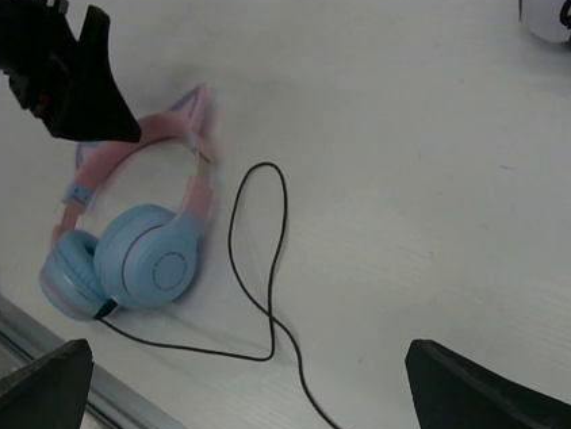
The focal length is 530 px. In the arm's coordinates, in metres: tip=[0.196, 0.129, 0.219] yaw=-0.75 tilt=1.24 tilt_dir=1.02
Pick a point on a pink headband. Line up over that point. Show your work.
Pink headband: pixel (183, 121)
Spot straight below the gripper: (432, 409)
Offset right in the picture ~ -0.187 m
Offset up in the picture ~ 0.267 m
Picture right, in the arm's axes = (cos(yaw), sin(yaw)) = (cos(-0.75), sin(-0.75)) = (0.732, -0.682)
Picture up, in the arm's axes = (-sin(yaw), cos(yaw)) = (0.682, 0.732)
Move = offset right * picture right + offset up * picture up = -0.187 * (0.732, -0.682) + 0.267 * (0.682, 0.732) = (0.045, 0.323) m
Target = tip + move = (0.196, 0.129) + (0.045, 0.323) = (0.241, 0.452) m
Distance to move = sqrt(0.045**2 + 0.323**2) = 0.326 m
Lined up to begin with (within 0.02 m)? 0.326 >= 0.02, so no
